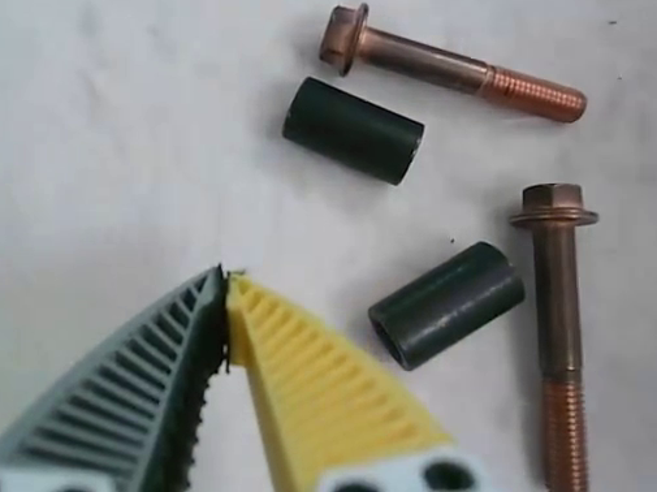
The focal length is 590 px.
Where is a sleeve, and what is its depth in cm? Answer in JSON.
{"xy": [354, 132], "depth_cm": 15.3}
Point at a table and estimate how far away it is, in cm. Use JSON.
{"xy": [43, 67], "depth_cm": 17.8}
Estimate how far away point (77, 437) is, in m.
0.083
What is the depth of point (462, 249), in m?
0.157
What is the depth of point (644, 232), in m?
0.156
